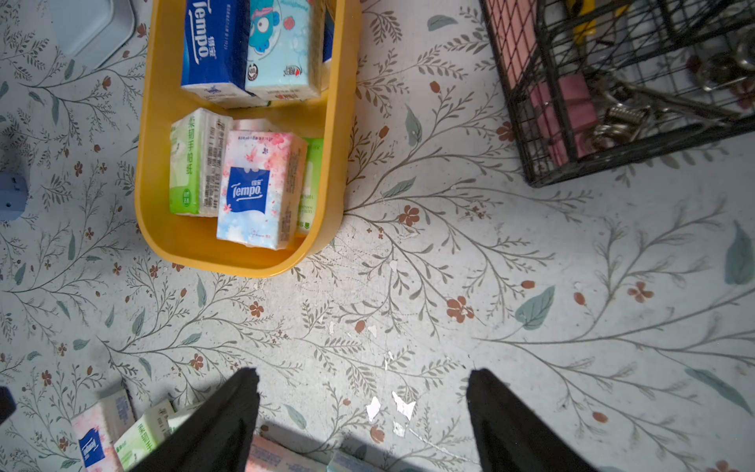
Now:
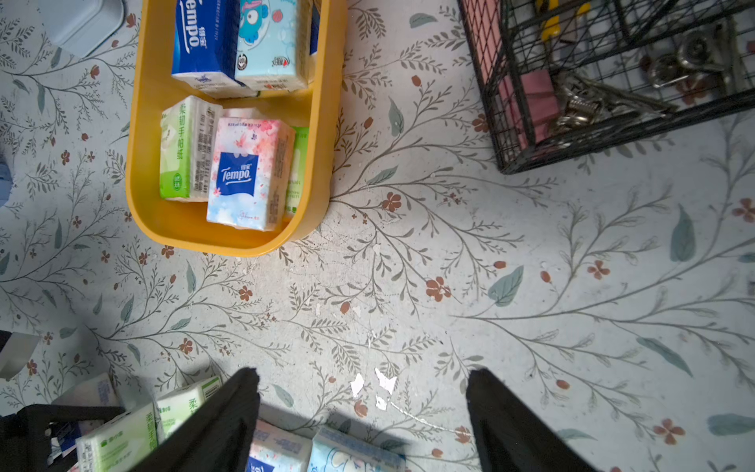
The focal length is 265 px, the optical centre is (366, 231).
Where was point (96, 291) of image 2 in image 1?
[108, 304]
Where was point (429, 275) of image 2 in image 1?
[450, 295]
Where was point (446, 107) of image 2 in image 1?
[468, 114]
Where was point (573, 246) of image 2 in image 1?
[611, 265]
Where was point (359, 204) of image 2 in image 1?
[374, 218]
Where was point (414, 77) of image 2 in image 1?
[433, 83]
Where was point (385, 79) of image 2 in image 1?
[401, 86]
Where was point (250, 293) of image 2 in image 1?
[261, 309]
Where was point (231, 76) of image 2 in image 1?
[241, 86]
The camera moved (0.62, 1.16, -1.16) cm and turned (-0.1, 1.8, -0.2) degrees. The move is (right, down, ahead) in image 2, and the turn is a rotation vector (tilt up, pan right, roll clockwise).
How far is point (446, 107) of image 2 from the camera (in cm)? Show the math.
Same point in image 1: (468, 114)
Lens distortion: small, but non-square pixels can throw off triangulation
Depth by eye ≈ 21.9 cm
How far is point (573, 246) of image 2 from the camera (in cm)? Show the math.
Same point in image 1: (611, 265)
Lens distortion: small
Corrected for the turn = (611, 265) rotated by (0.1, -1.8, 0.2) degrees = (596, 264)
Disparity in x = 596 - 573 = 23 px
Pixels from centre = 596 - 366 = 230 px
Depth = (focal length · move right - pixels from centre · move ahead) / disparity = (265 · 0.62 - 230 · (-1.16)) / 23 = (164.3 - (-266.8)) / 23 = 431.1 / 23 = 18.7 cm
